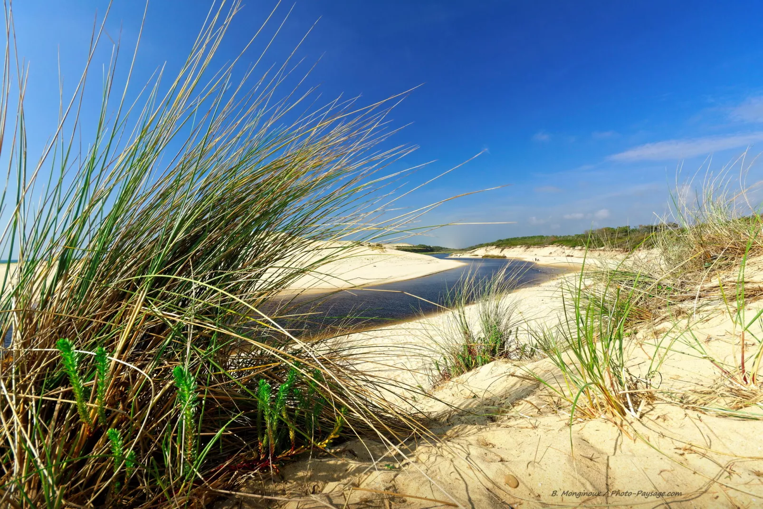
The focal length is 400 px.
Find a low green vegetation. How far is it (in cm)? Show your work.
Pixel: (481, 329)
Edges: (439, 382), (510, 273)
Span in the image = sqrt((510 - 439)^2 + (382 - 273)^2) = 130 px
True span ≈ 84.5 cm
Depth = focal length * true span / span in the image = 400 * 84.5 / 130 = 260.0 cm
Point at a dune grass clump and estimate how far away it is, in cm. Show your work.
Pixel: (594, 356)
Edges: (580, 272), (611, 419)
Span in the image = sqrt((611 - 580)^2 + (419 - 272)^2) = 150 px
True span ≈ 57.7 cm
Depth = focal length * true span / span in the image = 400 * 57.7 / 150 = 153.9 cm
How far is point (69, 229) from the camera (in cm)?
135.7
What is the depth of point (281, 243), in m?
1.499
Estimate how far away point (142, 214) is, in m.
1.402
